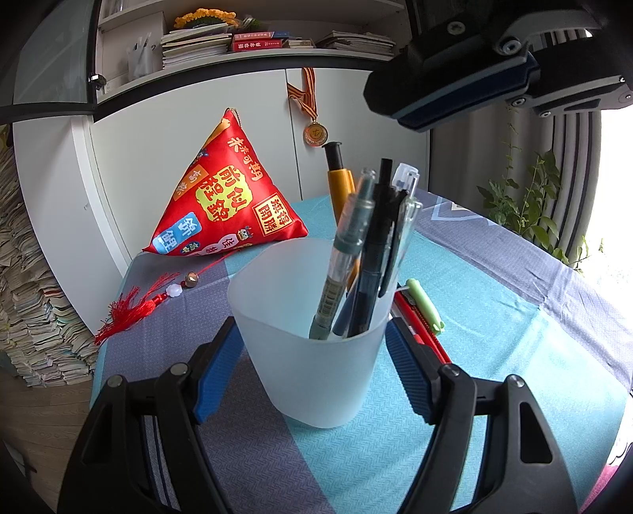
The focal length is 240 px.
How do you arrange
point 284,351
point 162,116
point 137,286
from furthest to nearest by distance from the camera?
point 162,116
point 137,286
point 284,351

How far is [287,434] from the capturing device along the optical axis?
0.122 m

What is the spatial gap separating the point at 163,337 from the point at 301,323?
0.150 m

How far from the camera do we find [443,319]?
7.41 inches

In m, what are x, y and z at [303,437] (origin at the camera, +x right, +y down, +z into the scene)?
(-0.009, 0.111, 0.120)

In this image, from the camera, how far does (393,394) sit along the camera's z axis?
14.0cm

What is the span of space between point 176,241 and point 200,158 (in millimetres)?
106

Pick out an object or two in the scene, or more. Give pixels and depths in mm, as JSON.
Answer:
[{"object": "black cap", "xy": [334, 157], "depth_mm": 102}, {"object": "frosted plastic cup", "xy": [317, 356], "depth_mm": 83}]

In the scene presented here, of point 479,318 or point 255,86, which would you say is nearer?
point 479,318

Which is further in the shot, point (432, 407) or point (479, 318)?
point (479, 318)

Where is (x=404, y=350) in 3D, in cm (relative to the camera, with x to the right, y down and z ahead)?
(3.5, 3.7, 8.9)

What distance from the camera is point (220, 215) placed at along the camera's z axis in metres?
0.251

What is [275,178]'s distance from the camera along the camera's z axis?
23.96 inches

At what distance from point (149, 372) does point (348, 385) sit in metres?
0.176

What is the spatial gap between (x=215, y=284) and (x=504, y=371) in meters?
0.293

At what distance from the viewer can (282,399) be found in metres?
0.114

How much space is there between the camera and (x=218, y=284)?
0.256m

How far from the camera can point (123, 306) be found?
22.6 centimetres
